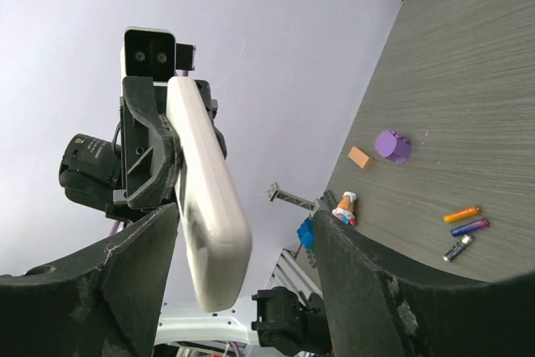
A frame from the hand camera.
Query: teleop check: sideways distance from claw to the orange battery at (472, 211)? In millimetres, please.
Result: 275 mm right
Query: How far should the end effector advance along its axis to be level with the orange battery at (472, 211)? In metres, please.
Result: 0.136 m
